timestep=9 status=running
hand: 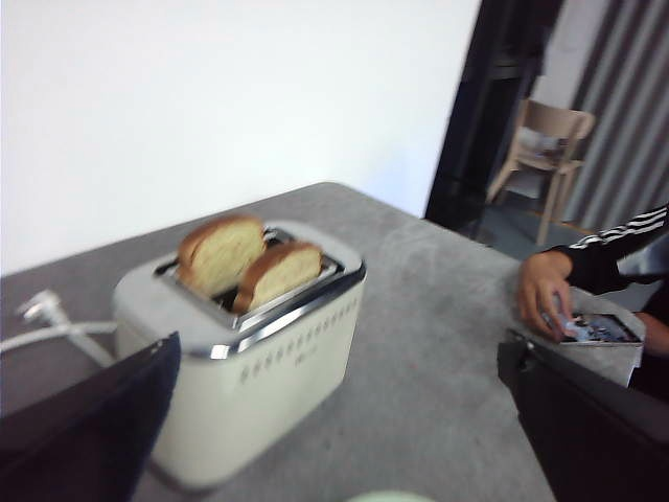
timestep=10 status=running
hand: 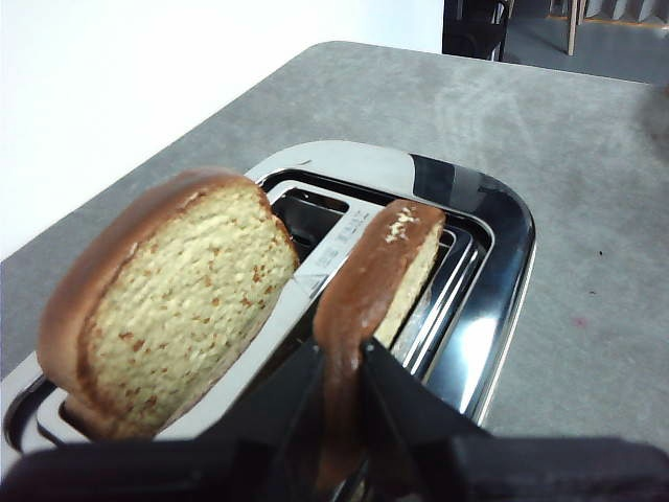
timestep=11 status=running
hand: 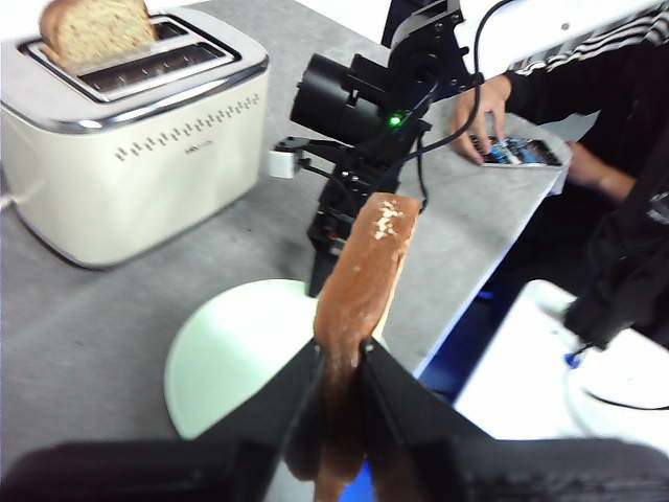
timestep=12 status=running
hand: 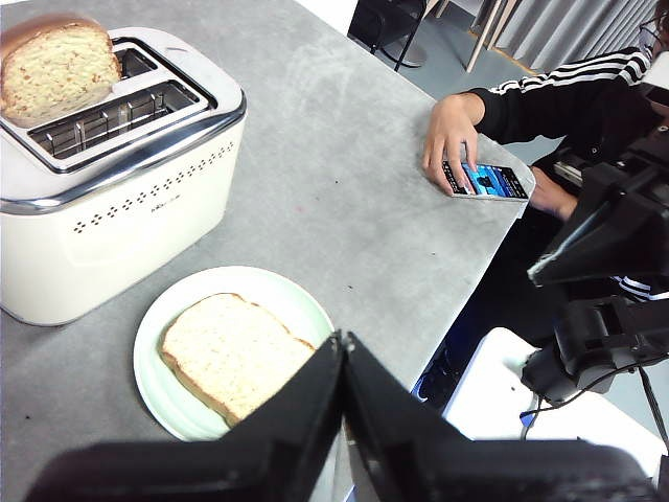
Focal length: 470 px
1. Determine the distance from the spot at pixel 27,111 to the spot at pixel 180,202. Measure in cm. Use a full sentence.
A straight line from the spot at pixel 27,111 to the spot at pixel 180,202 would be 13.4 centimeters long.
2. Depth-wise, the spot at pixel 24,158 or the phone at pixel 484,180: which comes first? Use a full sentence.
Of the spot at pixel 24,158 and the phone at pixel 484,180, the camera is closer to the spot at pixel 24,158.
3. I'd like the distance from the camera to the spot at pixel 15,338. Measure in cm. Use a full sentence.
The spot at pixel 15,338 is at a depth of 43.0 centimeters.
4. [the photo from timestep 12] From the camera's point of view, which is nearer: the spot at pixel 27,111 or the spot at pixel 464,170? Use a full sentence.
For the spot at pixel 27,111 versus the spot at pixel 464,170, closer to the camera is the spot at pixel 27,111.
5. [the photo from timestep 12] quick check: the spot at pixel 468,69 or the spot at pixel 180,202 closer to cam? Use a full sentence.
Of the spot at pixel 180,202 and the spot at pixel 468,69, the one nearer the lens is the spot at pixel 180,202.
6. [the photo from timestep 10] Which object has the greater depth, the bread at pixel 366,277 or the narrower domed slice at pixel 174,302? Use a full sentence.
Of the bread at pixel 366,277 and the narrower domed slice at pixel 174,302, the one sitting further away is the narrower domed slice.
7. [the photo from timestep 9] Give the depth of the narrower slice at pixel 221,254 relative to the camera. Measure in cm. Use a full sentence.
The depth of the narrower slice at pixel 221,254 is 47.7 centimeters.
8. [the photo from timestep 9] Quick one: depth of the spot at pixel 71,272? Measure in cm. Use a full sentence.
The photo places the spot at pixel 71,272 at a depth of 74.8 centimeters.
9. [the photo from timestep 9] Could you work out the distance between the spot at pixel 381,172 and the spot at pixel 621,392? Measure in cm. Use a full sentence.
A straight line from the spot at pixel 381,172 to the spot at pixel 621,392 would be 141.5 centimeters long.
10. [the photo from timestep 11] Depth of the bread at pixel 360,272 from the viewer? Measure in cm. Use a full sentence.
The bread at pixel 360,272 appears at a camera distance of 12.5 centimeters.
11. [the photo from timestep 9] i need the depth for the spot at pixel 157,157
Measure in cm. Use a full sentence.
The camera sees the spot at pixel 157,157 at a depth of 83.8 centimeters.
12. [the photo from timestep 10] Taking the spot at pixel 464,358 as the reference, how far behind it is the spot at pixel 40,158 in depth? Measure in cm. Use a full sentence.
The spot at pixel 40,158 is farther from the camera than the spot at pixel 464,358 by 34.8 centimeters.
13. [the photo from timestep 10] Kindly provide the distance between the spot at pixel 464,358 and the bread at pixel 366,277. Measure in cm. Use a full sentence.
The distance separating the spot at pixel 464,358 and the bread at pixel 366,277 is roughly 6.2 centimeters.
